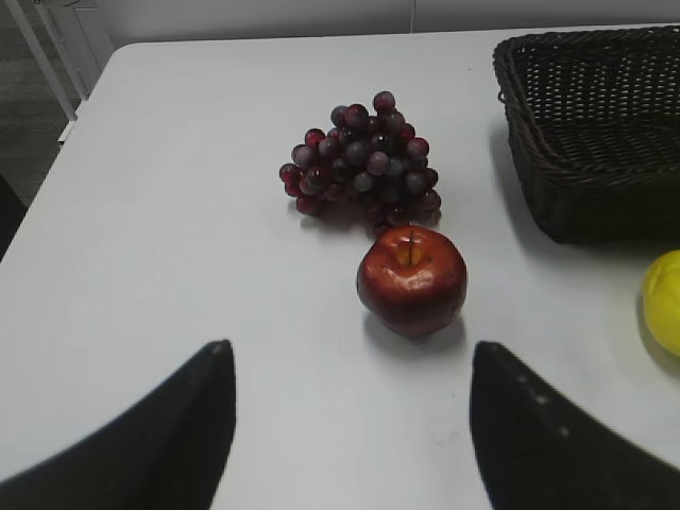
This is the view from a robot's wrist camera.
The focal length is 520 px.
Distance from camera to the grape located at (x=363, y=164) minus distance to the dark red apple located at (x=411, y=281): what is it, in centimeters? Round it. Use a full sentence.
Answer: The additional distance from the camera to the grape located at (x=363, y=164), beyond the dark red apple located at (x=411, y=281), is 10 centimetres.
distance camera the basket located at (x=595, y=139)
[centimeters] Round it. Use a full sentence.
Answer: The basket located at (x=595, y=139) sits 51 centimetres from the camera.
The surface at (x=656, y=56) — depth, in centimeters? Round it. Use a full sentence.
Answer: The surface at (x=656, y=56) has a depth from the camera of 49 centimetres.
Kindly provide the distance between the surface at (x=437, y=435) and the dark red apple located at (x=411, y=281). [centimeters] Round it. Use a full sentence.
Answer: Between the surface at (x=437, y=435) and the dark red apple located at (x=411, y=281), the distance is 10 centimetres.
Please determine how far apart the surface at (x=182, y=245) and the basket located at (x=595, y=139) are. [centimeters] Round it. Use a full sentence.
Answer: Taking depth into account, the surface at (x=182, y=245) and the basket located at (x=595, y=139) are 40 centimetres apart.
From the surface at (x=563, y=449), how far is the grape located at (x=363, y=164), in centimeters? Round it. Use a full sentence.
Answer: The real-world distance between the surface at (x=563, y=449) and the grape located at (x=363, y=164) is approximately 37 centimetres.
